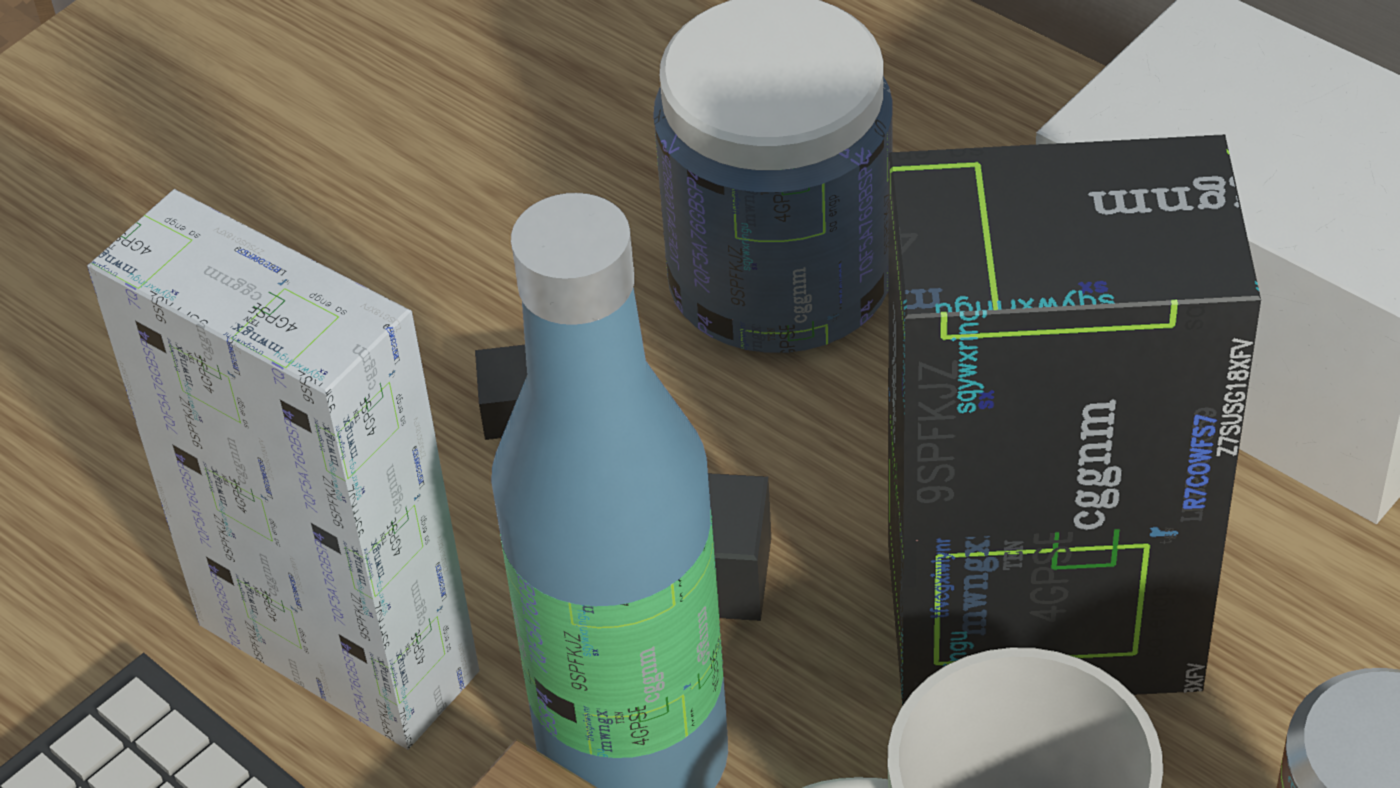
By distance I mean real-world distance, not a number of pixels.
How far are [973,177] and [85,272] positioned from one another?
393 mm

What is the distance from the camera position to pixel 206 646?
0.91 metres

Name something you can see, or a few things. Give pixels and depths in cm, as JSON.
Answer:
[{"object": "bottle", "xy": [606, 521], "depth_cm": 74.8}, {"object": "box", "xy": [292, 461], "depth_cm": 79.1}]

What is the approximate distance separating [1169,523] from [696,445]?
148mm

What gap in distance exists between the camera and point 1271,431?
0.93m

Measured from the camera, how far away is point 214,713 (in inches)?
34.57

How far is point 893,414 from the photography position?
838 millimetres

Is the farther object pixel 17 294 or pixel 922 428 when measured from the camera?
pixel 17 294

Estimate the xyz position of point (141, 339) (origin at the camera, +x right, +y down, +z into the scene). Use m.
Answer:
(-0.160, -0.016, 0.798)

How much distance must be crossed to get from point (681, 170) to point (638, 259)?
0.09m

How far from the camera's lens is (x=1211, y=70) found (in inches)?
36.40

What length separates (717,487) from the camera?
900mm

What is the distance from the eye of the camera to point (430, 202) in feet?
3.42

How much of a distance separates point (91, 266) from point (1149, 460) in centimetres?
30.5

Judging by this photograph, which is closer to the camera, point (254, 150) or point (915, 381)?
point (915, 381)

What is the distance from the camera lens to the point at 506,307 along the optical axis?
1005 millimetres

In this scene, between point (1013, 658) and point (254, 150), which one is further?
point (254, 150)

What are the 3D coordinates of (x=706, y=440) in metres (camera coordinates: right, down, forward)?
(0.002, 0.016, 0.959)
